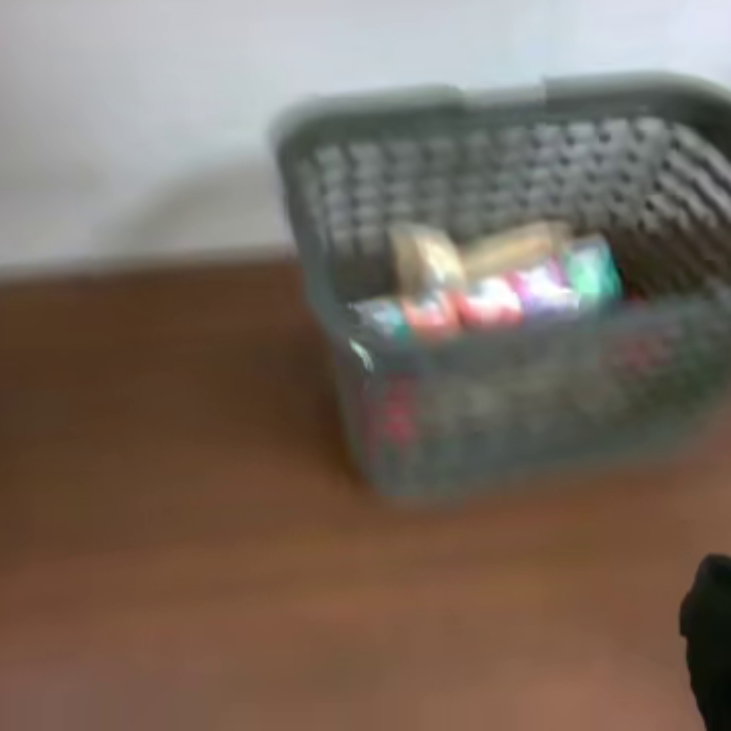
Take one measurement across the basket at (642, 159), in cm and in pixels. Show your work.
Real span ≈ 36.1 cm
Opposite edges: (559, 84), (643, 450)
Span in pixels = sqrt((643 - 559)^2 + (450 - 84)^2) = 376 px
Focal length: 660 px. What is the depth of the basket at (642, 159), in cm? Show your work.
Distance = focal length * real span / span in pixels = 660 * 36.1 / 376 = 63.4 cm
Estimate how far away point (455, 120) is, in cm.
60.9
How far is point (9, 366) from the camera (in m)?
0.733
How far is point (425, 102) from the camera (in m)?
0.596
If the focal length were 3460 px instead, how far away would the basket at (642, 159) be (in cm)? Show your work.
Distance = focal length * real span / span in pixels = 3460 * 36.1 / 376 = 332.2 cm
